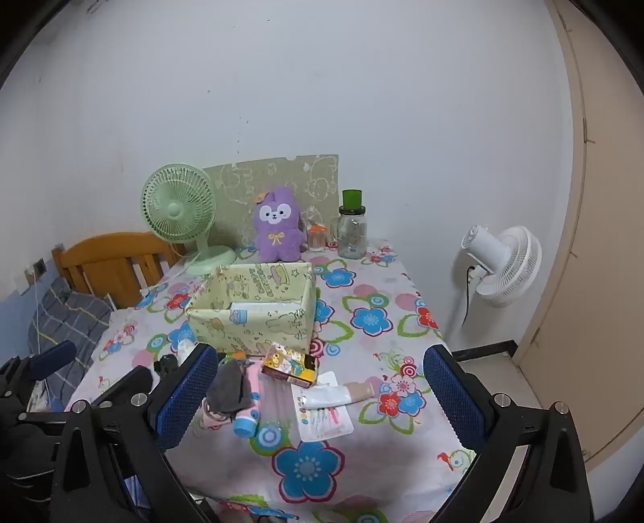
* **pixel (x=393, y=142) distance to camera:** 0.651 m
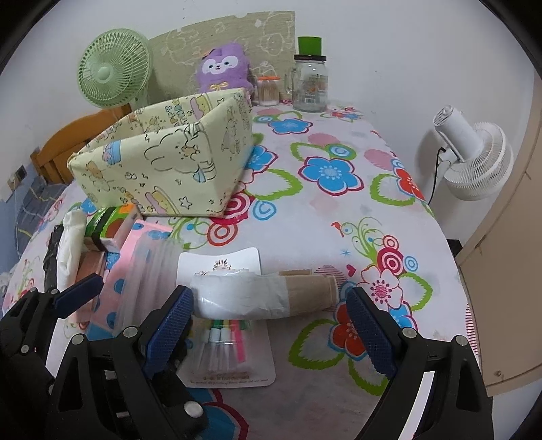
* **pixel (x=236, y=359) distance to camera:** 0.117 m
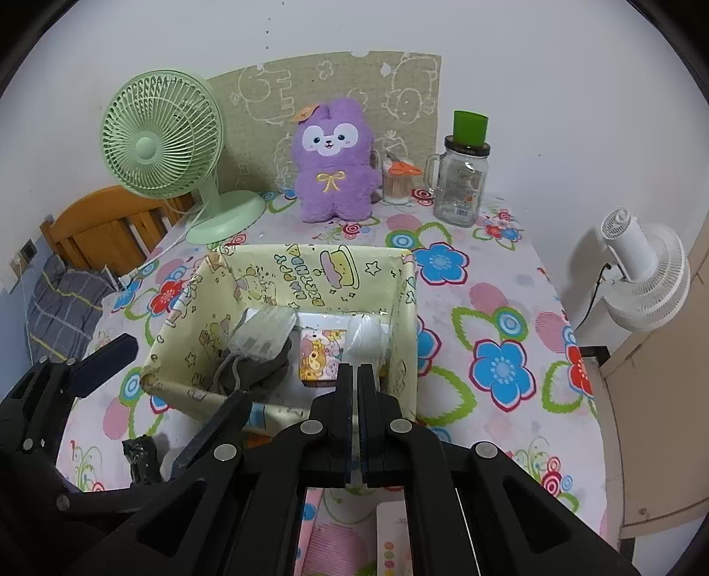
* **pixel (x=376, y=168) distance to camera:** 0.427 m
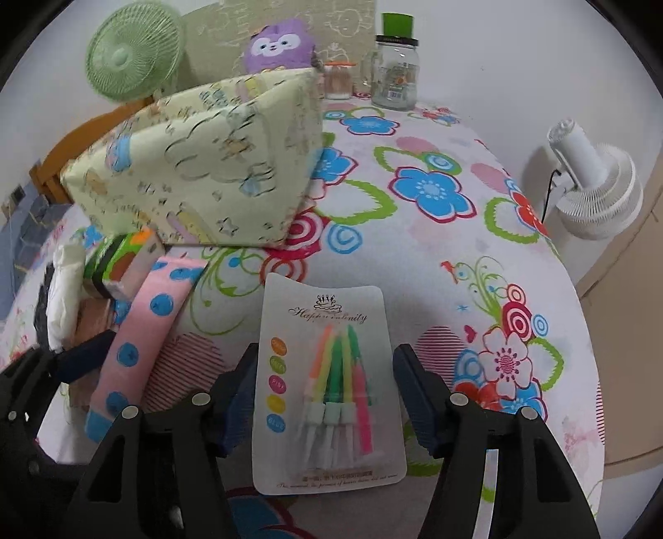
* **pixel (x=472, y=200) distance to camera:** 0.199 m
